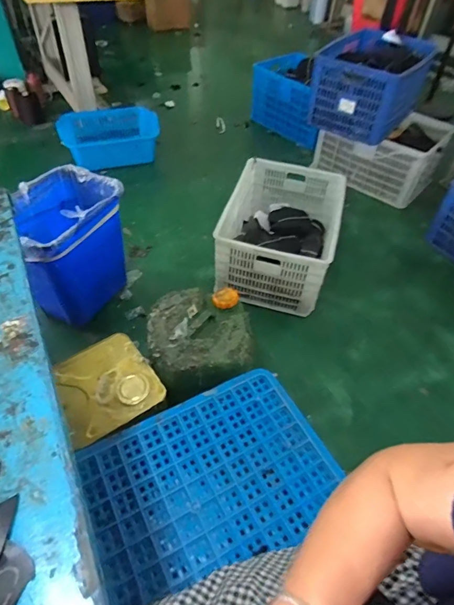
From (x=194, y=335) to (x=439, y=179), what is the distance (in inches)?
83.28

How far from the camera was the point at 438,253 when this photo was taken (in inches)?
75.74

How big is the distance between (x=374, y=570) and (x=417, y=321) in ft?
4.48

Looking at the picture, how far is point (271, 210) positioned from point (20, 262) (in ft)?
4.70

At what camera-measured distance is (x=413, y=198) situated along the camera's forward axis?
2.08m

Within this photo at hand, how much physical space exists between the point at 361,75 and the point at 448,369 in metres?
1.32

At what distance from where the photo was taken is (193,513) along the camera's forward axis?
0.75 m

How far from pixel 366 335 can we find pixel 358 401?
265 millimetres

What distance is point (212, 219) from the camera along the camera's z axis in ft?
6.19

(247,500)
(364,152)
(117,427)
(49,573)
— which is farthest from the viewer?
(364,152)

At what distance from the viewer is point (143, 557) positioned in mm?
705

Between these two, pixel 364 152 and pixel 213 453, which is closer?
pixel 213 453

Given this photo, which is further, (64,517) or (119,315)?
(119,315)

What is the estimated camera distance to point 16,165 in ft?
7.79

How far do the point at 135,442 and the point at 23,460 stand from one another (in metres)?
0.45

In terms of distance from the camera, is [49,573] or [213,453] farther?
[213,453]

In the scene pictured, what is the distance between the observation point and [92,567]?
34.1cm

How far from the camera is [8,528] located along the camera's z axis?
0.35 metres

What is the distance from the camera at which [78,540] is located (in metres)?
0.35

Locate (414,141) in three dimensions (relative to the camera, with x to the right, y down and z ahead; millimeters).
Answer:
(1037, -886, 2123)

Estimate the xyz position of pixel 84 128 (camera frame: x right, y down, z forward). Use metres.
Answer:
(-0.857, -1.046, 2.317)

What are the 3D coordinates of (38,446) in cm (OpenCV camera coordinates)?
(-20.0, 15.2, 40.8)

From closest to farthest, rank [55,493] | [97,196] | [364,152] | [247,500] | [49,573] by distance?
[49,573]
[55,493]
[247,500]
[97,196]
[364,152]
